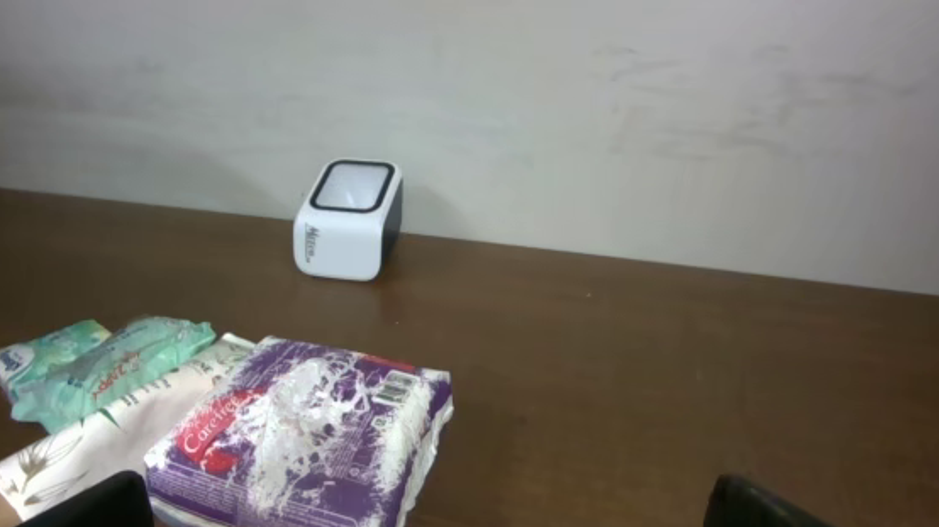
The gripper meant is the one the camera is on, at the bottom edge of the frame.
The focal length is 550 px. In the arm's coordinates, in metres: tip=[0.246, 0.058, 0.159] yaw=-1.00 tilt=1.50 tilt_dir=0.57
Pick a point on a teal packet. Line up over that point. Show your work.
Teal packet: at (148, 348)
Where the gripper would land: below the picture
Offset right in the picture ~ -0.182 m
Offset up in the picture ~ 0.233 m
Picture right, in the arm's axes = (cos(yaw), sin(yaw)) = (cos(-1.00), sin(-1.00)) = (0.540, -0.841)
Picture up, in the arm's axes = (-sin(yaw), cos(yaw)) = (0.841, 0.540)
Move = offset right * picture right + offset up * picture up = -0.182 * (0.540, -0.841) + 0.233 * (0.841, 0.540) = (0.098, 0.279) m
New position = tip + move = (0.246, 0.058) + (0.098, 0.279) = (0.344, 0.337) m
Distance to move = sqrt(0.098**2 + 0.279**2) = 0.296 m
Lined up before moving (within 0.02 m)? 0.296 >= 0.02, so no
